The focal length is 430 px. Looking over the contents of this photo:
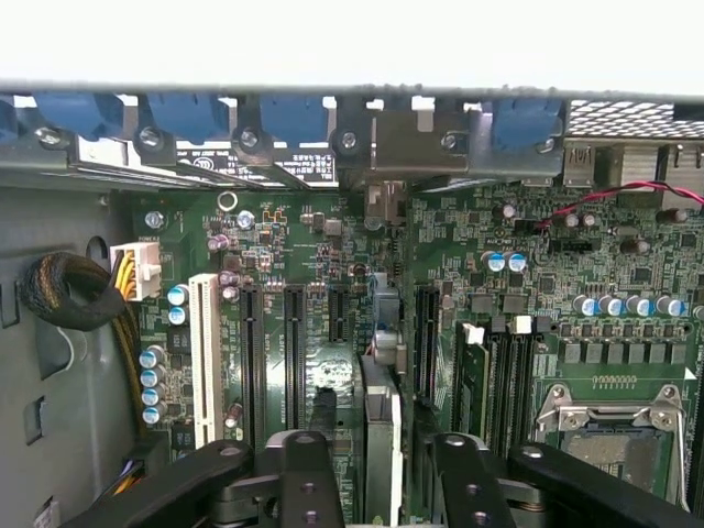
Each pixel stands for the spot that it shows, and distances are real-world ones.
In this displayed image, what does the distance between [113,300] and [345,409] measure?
0.115 m

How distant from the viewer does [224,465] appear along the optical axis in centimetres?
9.1

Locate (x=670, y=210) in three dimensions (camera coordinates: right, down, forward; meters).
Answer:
(0.145, -0.026, 0.194)

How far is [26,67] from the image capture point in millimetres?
48

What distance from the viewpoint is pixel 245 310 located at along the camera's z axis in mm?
203

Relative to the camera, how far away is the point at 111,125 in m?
0.082

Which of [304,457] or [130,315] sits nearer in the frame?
[304,457]

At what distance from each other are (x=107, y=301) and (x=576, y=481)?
0.513ft

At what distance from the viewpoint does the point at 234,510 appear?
0.090 meters

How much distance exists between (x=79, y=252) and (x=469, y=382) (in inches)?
6.79

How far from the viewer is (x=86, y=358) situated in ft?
0.580

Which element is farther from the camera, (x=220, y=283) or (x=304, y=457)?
(x=220, y=283)

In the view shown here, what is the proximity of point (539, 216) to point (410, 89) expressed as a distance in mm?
172

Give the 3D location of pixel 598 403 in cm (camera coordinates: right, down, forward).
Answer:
(12.3, 6.6, 21.3)

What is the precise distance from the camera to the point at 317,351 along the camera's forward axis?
0.208m

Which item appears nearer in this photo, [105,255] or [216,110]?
[216,110]

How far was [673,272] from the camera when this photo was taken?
206 mm

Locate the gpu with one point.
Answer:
[380,435]
